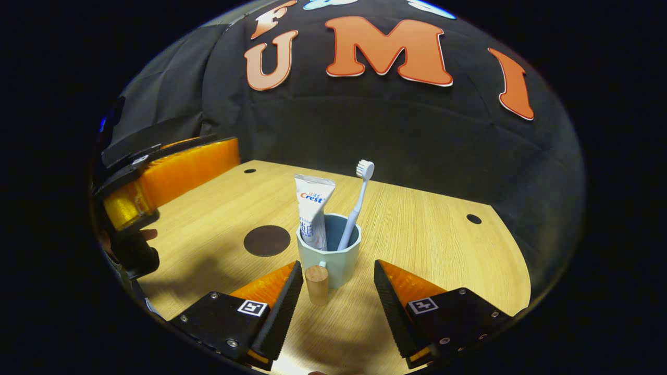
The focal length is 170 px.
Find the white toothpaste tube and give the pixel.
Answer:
[313,208]

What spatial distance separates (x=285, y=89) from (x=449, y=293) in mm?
660

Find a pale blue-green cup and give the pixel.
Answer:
[333, 254]

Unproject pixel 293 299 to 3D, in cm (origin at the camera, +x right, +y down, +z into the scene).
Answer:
(-3.1, 9.1, 9.7)

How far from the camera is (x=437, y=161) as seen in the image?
0.429m

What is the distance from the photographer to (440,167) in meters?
0.436

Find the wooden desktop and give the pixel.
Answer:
(427, 245)

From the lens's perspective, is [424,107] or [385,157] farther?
[385,157]

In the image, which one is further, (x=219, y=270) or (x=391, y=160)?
(x=391, y=160)

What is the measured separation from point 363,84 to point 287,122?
0.303 metres

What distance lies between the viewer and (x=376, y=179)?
1.823 feet

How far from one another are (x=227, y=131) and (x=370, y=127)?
1.753 ft

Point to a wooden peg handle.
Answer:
(317, 284)

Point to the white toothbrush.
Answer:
[357,203]

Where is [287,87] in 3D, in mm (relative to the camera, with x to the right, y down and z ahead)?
(-163, -408, 452)

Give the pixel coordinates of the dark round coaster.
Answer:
(266, 240)

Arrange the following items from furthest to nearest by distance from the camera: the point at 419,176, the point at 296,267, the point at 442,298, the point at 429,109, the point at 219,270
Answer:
the point at 419,176 > the point at 429,109 > the point at 219,270 > the point at 296,267 > the point at 442,298

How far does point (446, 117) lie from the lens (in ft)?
1.105

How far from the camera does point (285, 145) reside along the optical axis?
59.5cm

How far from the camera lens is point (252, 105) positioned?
48.4cm

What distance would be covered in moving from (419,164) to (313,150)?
365 mm

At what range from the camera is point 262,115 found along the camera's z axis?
515 millimetres

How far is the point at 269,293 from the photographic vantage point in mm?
84
